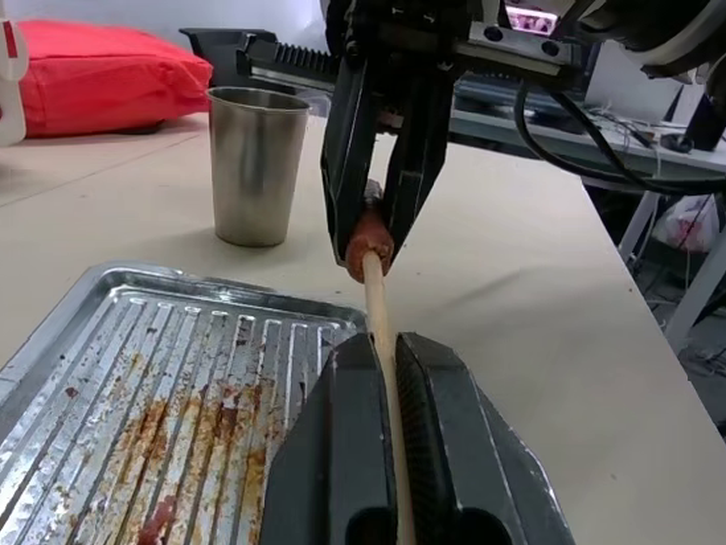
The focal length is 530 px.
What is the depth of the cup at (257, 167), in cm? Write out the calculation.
Actual size ~ 5.0 cm
Edge pixels: (212, 167), (298, 167)
Apparent size = 298 - 212 = 86 px
Distance = focal length * actual size / apparent size = 530 * 5.0 / 86 = 30.8 cm
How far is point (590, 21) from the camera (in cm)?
24.4
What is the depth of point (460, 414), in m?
0.069
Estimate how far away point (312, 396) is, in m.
0.077
